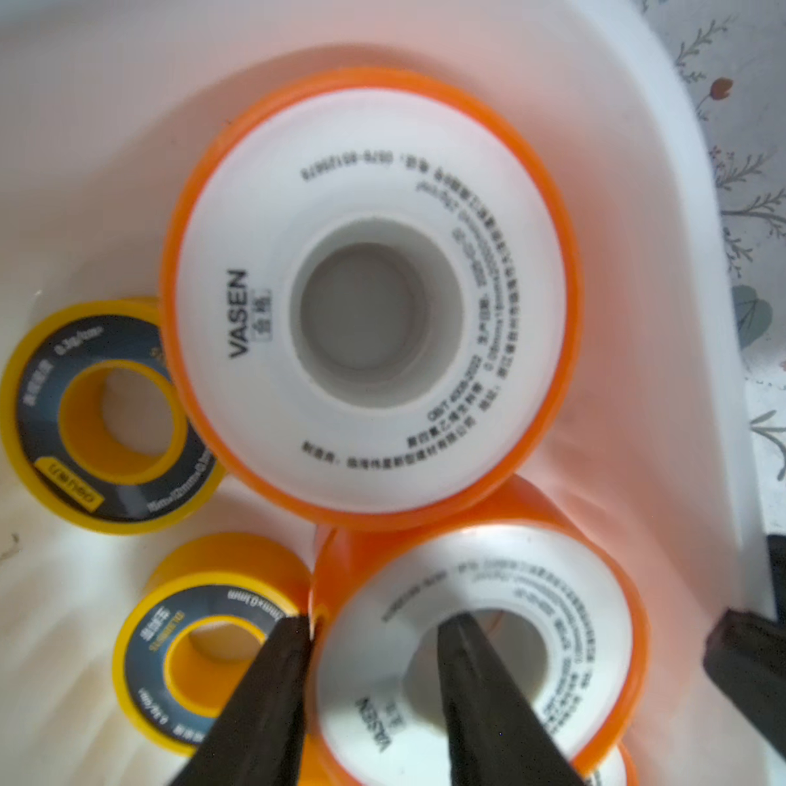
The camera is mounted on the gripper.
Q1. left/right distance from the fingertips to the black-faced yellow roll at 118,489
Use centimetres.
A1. Roughly 6.7 centimetres left for the black-faced yellow roll at 118,489.

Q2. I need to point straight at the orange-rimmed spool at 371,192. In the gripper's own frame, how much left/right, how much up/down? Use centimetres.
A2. The in-plane displacement from the gripper axis to the orange-rimmed spool at 371,192 amounts to 0.3 centimetres left and 8.3 centimetres up.

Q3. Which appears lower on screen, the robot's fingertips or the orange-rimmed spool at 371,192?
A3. The robot's fingertips are lower in the photo.

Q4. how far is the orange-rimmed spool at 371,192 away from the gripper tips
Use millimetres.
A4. Distance is 84 millimetres.

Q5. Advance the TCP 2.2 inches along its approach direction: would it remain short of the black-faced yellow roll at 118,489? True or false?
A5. False

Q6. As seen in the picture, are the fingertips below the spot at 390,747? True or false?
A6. False.

